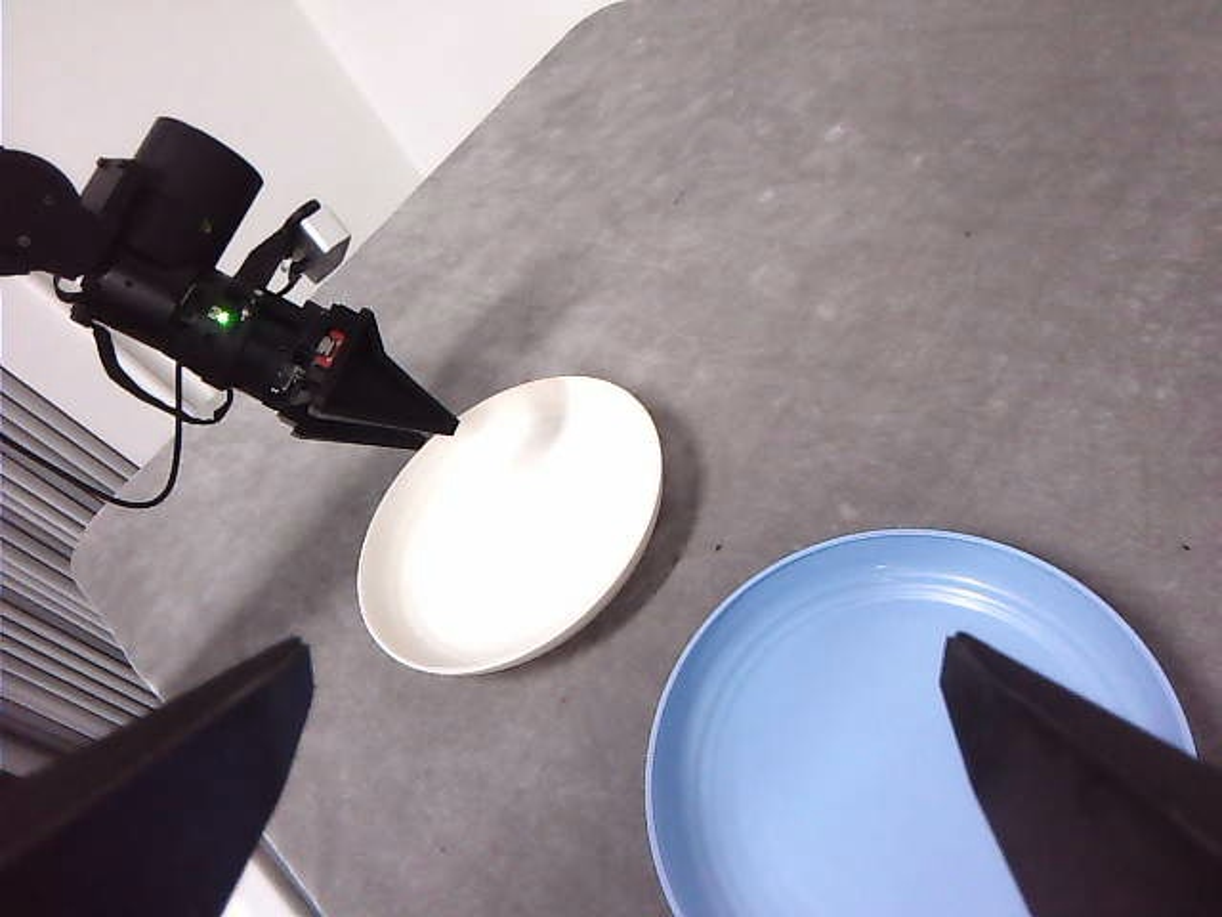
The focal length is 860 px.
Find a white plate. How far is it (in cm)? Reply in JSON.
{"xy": [516, 524], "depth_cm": 50.7}
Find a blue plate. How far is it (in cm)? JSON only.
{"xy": [808, 791], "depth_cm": 34.7}
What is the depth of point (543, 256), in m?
0.69
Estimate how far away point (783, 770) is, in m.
0.35
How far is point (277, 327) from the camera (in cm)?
43.4
